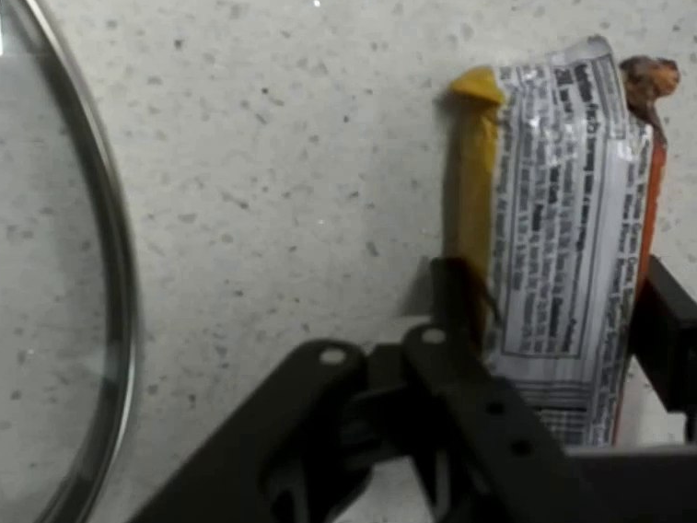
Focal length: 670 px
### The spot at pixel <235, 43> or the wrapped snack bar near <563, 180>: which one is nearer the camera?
The wrapped snack bar near <563, 180>.

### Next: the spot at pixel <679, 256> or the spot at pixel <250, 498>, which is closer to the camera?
The spot at pixel <250, 498>.

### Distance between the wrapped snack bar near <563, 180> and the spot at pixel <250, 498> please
84 mm.

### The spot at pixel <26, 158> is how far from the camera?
163 mm.

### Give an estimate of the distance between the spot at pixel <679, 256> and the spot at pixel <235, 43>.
123 mm.

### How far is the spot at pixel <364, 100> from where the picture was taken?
156 mm.

